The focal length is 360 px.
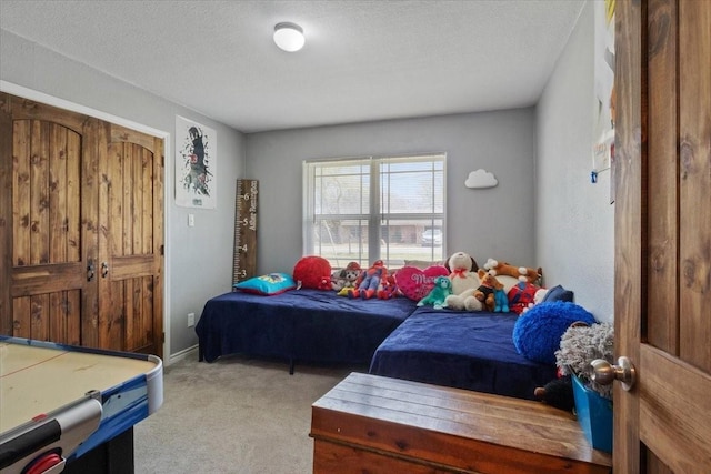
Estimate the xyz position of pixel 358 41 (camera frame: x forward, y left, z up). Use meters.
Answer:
(2.25, -0.02, 1.21)

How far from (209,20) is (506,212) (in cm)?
290

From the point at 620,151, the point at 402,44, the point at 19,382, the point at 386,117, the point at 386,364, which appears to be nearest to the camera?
the point at 620,151

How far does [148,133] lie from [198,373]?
2.07 metres

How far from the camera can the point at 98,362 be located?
1203 mm

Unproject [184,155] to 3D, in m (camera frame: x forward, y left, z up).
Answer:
(3.45, 1.62, 0.77)

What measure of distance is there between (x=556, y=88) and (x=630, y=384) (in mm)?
2424

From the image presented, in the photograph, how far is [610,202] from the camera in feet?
4.96

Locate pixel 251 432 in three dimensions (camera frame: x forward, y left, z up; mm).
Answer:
(2154, 616, -1160)

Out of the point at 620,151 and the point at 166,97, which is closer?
the point at 620,151

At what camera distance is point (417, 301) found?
130 inches

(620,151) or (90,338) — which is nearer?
(620,151)

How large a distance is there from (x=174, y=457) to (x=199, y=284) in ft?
6.57

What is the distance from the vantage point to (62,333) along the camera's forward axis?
2.47 m

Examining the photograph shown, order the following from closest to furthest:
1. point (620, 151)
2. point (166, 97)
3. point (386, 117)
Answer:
1. point (620, 151)
2. point (166, 97)
3. point (386, 117)

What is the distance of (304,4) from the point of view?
1881 millimetres

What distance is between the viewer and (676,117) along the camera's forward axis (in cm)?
63

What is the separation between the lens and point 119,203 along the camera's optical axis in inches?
112

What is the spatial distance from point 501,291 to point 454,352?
4.25ft

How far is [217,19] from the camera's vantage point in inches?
79.0

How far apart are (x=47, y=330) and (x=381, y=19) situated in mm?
2847

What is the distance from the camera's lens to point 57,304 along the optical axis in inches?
95.8

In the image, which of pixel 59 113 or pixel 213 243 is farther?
pixel 213 243
